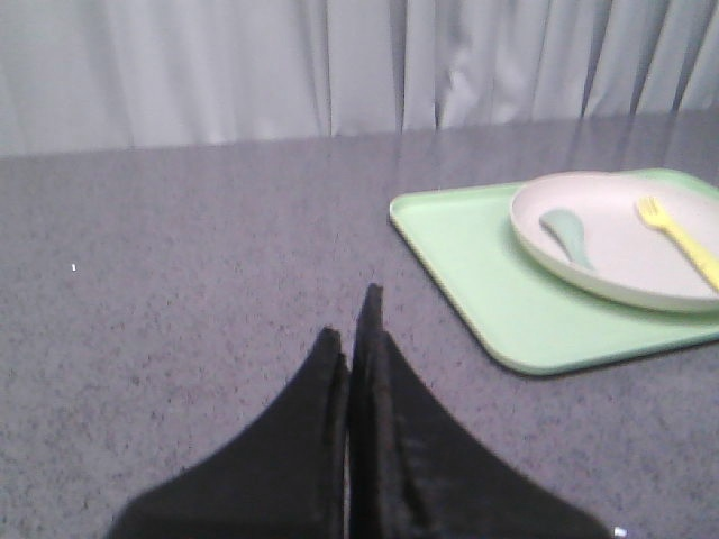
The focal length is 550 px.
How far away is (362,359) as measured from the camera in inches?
4.50

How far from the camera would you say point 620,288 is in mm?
417

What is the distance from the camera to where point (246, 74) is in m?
0.720

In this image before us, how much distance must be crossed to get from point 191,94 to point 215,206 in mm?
211

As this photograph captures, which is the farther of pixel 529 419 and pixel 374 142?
pixel 374 142

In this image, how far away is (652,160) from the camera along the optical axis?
739 mm

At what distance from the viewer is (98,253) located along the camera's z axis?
49.5 centimetres

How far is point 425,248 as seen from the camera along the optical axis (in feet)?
1.671

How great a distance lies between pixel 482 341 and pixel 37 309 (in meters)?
0.333

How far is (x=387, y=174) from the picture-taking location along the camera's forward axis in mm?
675

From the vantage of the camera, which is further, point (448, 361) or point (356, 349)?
point (448, 361)

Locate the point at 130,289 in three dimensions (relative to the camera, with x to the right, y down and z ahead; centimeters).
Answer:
(-18.6, 3.6, 44.8)

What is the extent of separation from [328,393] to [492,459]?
31 millimetres

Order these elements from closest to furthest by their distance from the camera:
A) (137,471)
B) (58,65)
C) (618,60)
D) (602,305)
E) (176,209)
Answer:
(137,471), (602,305), (176,209), (58,65), (618,60)

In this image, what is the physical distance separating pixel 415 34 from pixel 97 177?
44.4 cm

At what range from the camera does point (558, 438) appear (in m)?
0.331

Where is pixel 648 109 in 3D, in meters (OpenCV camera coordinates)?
(0.480, -0.225, 0.925)

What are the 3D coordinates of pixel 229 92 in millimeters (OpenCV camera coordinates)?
(-172, -200, 726)

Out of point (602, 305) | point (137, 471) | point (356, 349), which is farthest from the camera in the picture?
point (602, 305)

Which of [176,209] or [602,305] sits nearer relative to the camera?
[602,305]

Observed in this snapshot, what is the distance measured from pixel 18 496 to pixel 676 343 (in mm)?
420

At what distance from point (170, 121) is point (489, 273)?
1.556 feet

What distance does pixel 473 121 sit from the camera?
2.775ft
